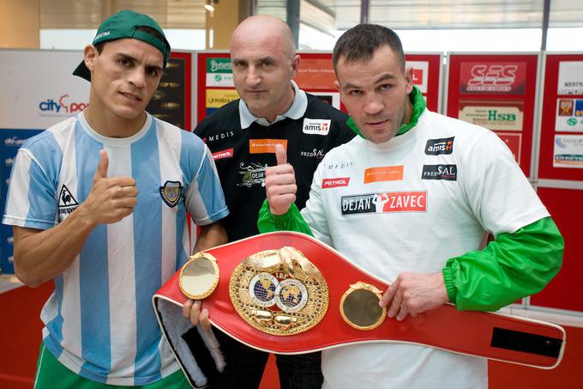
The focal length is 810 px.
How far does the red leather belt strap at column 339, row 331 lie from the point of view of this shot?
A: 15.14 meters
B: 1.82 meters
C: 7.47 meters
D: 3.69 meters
B
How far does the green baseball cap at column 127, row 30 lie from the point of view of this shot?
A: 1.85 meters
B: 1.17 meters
A
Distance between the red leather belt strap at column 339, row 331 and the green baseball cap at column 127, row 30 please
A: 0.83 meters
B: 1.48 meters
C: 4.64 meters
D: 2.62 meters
A
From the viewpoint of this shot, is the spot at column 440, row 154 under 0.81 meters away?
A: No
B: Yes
A
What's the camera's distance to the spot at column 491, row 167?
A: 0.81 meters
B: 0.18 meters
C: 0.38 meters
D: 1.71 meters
D
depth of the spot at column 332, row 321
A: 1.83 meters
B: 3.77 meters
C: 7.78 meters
A
